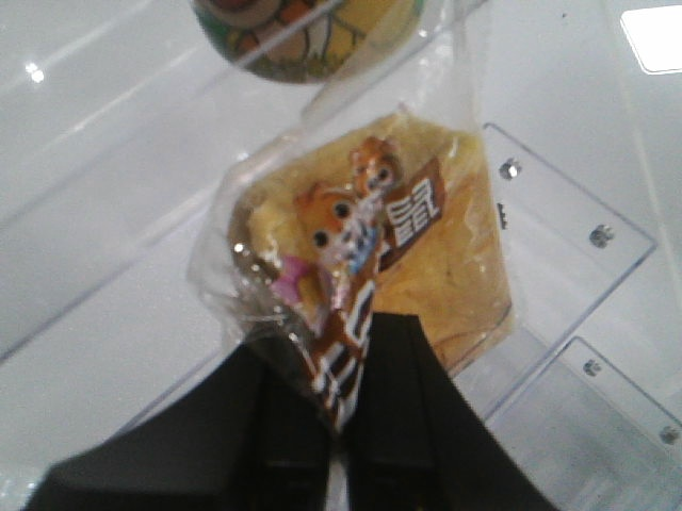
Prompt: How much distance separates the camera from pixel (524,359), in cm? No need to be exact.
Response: 30 centimetres.

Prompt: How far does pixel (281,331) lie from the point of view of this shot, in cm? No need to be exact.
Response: 9 centimetres.

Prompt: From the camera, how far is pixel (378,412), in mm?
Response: 82 millimetres.

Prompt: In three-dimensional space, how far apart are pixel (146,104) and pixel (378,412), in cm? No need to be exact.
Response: 40 centimetres.

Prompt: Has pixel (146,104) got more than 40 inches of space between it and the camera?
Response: No.

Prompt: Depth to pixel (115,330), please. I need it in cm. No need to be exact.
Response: 33 centimetres.

